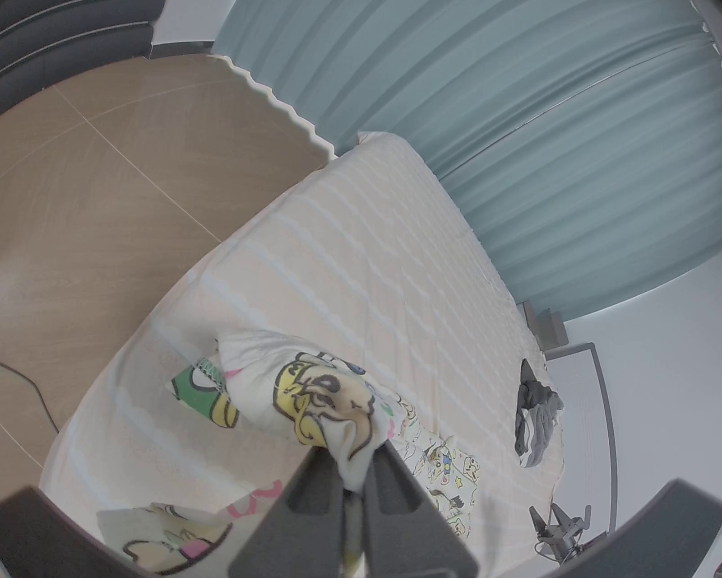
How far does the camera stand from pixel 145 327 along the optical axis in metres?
0.179

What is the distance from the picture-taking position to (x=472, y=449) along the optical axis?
44.6 cm

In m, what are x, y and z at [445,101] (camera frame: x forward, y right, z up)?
(0.985, 0.438, 0.970)

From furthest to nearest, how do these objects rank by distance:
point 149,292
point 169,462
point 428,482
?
point 149,292 > point 428,482 > point 169,462

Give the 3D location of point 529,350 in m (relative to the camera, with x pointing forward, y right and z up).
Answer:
(1.242, 1.057, -0.370)

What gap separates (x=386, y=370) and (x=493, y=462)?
0.505 m

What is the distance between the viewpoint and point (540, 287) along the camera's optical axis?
1.564 metres

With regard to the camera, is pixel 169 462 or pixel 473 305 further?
pixel 473 305

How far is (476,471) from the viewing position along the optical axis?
0.355 metres

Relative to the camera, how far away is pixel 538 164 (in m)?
1.027

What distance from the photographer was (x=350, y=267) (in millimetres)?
391

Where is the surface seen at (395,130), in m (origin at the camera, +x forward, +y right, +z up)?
(1.170, 0.198, 0.889)

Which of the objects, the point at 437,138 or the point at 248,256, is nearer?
the point at 248,256

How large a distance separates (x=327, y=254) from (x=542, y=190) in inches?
56.65

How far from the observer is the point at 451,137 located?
1105 mm

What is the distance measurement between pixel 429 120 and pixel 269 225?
3.987 feet

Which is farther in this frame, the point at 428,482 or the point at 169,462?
the point at 428,482

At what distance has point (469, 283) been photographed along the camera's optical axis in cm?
81.2

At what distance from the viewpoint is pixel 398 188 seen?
0.679 meters

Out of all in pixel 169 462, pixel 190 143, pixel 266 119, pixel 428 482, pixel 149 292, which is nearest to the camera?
pixel 169 462

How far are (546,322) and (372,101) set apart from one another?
2150mm

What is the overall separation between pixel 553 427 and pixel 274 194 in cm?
152.2

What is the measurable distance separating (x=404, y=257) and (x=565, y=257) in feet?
5.096
